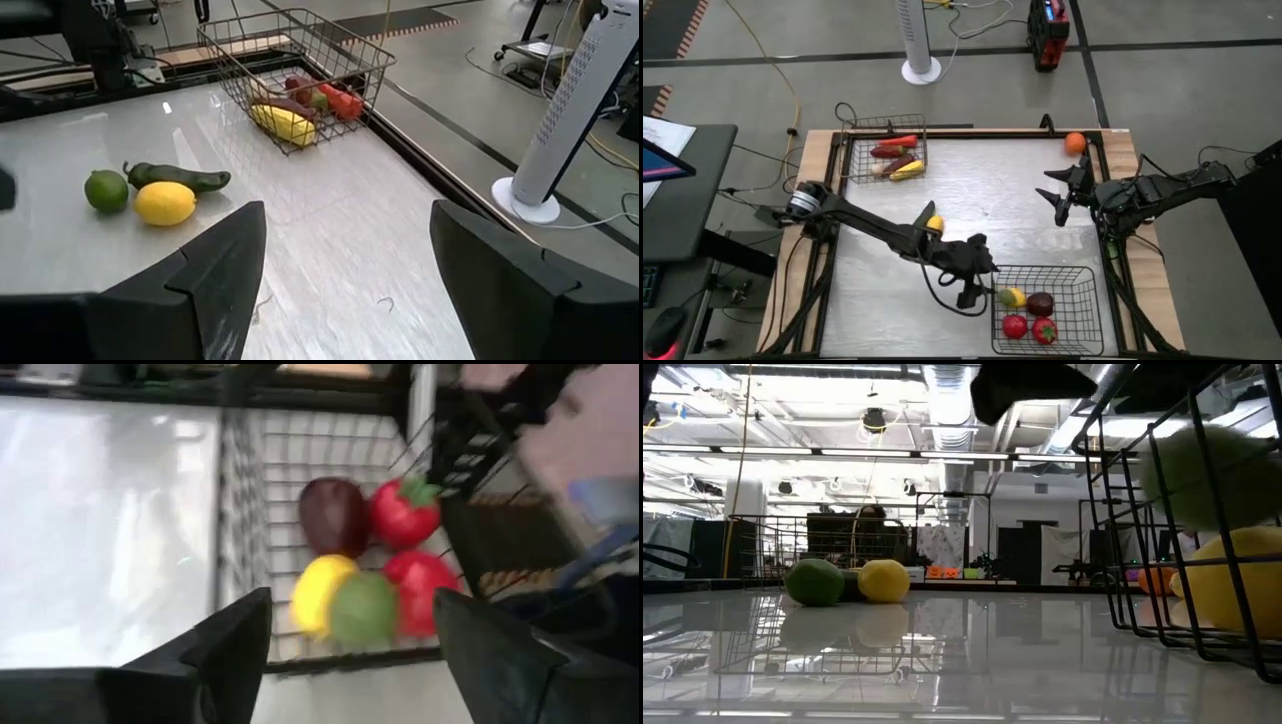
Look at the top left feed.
width of the lemon located at (163, 205) in scene (cm) ... 7.0
